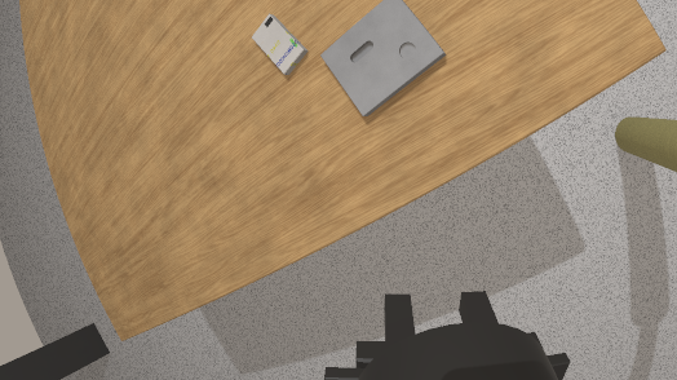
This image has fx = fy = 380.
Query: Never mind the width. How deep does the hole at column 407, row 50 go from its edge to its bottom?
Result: About 0.3 cm.
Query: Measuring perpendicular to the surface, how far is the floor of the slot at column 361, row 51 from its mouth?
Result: About 0.6 cm.
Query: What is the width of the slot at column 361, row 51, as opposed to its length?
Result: About 1.0 cm.
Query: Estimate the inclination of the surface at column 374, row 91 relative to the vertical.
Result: About 90 deg.
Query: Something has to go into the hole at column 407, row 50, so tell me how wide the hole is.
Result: About 1.6 cm.
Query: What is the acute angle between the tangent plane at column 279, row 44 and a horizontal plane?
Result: About 0 deg.
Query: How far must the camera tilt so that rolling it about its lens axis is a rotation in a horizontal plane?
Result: About 28 deg.
